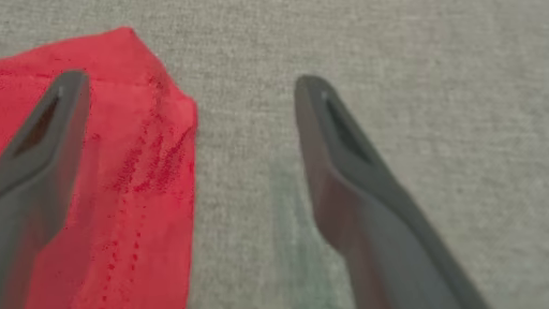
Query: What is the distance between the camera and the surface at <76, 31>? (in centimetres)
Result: Approximately 14.6 centimetres.
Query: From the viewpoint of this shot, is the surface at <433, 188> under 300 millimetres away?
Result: yes
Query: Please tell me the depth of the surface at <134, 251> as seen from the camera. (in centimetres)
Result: That's 11.7 centimetres.
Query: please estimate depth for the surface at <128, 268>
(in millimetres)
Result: It's 115 millimetres away.
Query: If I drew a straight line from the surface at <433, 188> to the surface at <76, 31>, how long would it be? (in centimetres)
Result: ~10.7 centimetres
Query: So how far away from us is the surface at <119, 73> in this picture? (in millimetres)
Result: It's roughly 132 millimetres from the lens.
